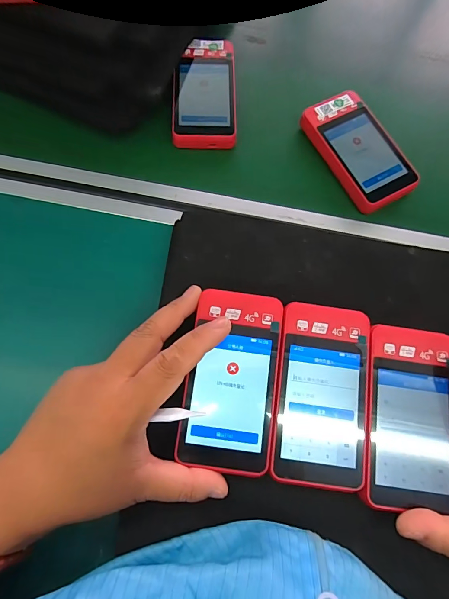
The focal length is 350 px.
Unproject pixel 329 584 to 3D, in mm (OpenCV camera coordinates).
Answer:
(50, 134, 163)

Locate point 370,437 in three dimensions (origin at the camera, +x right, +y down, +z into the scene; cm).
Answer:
(9.7, 9.2, 23.0)

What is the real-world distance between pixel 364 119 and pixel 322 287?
0.621 ft

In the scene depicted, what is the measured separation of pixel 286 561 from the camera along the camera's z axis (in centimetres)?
16.6

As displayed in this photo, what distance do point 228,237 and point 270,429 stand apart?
0.151 m

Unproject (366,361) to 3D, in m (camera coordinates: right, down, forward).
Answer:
(0.099, 0.043, 0.241)

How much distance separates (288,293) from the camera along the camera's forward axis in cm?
27.1

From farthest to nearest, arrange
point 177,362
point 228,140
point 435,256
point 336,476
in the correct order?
point 228,140 > point 435,256 > point 336,476 > point 177,362

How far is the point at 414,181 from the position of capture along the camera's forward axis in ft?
1.065

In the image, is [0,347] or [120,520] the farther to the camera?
[0,347]

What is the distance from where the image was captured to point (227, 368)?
0.779ft

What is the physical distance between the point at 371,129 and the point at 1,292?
373 millimetres

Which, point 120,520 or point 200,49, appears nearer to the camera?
point 120,520

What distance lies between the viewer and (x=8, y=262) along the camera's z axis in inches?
11.79

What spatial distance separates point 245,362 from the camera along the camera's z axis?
239mm

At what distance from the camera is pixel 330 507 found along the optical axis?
230mm

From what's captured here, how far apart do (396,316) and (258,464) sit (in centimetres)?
15.3

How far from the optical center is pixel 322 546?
18.2 cm

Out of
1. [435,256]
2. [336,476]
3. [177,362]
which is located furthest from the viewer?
[435,256]

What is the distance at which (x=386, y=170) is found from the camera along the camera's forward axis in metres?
0.327

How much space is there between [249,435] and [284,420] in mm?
25

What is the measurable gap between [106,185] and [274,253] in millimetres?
171

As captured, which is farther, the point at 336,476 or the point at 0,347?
the point at 0,347
